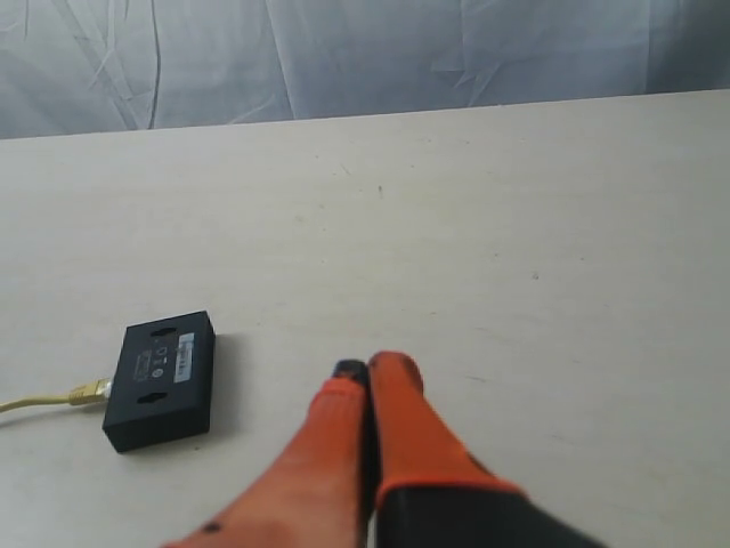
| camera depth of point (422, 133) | 62.7 centimeters. |
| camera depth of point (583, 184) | 49.8 centimeters. |
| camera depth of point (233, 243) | 49.1 centimeters. |
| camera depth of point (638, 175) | 49.9 centimeters. |
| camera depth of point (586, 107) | 62.2 centimeters. |
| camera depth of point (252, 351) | 38.2 centimeters. |
